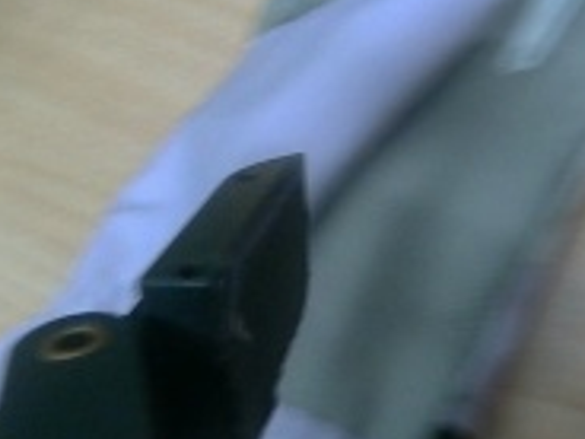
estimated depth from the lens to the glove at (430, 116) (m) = 0.164
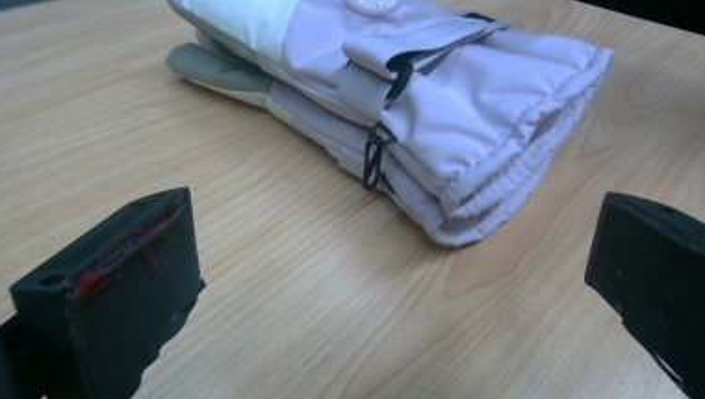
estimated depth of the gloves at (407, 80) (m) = 0.157
